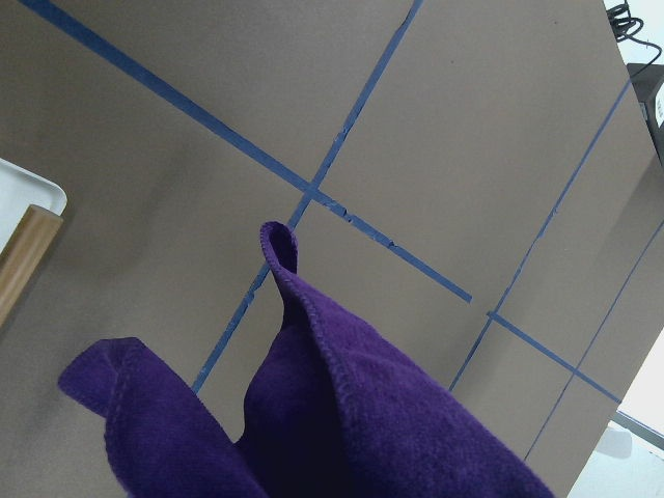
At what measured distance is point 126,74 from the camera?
12.34 inches

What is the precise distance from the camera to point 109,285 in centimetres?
35.3

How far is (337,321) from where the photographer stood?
0.637 feet

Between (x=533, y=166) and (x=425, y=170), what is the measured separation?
0.676 ft

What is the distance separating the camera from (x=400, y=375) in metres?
0.169

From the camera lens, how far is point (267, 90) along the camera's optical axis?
0.376 meters

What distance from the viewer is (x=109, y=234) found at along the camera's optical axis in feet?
1.118

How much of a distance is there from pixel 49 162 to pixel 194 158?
0.095 metres

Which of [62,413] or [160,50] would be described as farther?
[62,413]

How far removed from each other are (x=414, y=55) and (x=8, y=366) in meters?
0.416

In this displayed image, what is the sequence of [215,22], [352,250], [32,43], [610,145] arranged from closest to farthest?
[32,43] → [215,22] → [352,250] → [610,145]

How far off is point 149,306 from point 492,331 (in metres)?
0.513

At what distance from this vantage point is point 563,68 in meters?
0.600

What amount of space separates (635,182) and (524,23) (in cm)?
46.6

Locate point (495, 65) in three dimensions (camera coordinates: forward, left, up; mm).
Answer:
(523, -176, 202)

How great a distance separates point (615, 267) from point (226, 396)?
0.795m

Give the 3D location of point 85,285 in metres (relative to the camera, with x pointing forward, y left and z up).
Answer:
(0.343, 0.175, -0.024)

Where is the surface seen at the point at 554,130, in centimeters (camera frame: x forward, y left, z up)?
(63.3, -29.1, 16.0)

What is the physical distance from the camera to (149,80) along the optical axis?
323mm

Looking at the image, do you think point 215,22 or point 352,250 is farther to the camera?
point 352,250

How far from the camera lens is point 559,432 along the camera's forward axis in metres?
1.047

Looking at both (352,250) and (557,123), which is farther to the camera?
(557,123)

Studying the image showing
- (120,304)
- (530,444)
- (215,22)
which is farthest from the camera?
(530,444)
